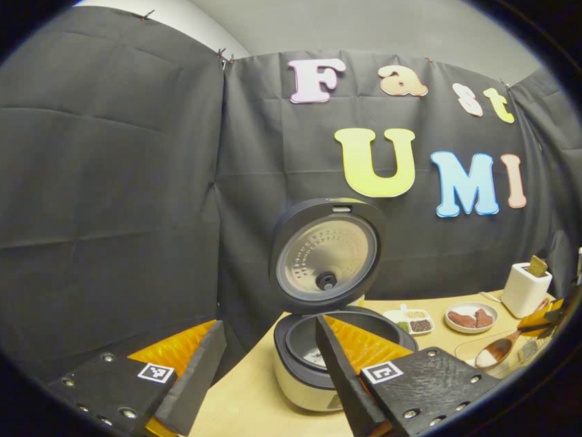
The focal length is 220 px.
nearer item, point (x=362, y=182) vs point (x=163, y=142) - Point (x=163, y=142).
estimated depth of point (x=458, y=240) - 0.771 meters.
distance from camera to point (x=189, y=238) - 0.789 meters.
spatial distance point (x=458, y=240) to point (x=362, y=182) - 0.550 meters.
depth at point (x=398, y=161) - 0.810 meters.
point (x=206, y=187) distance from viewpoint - 0.887 meters.
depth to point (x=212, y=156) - 0.923 meters.
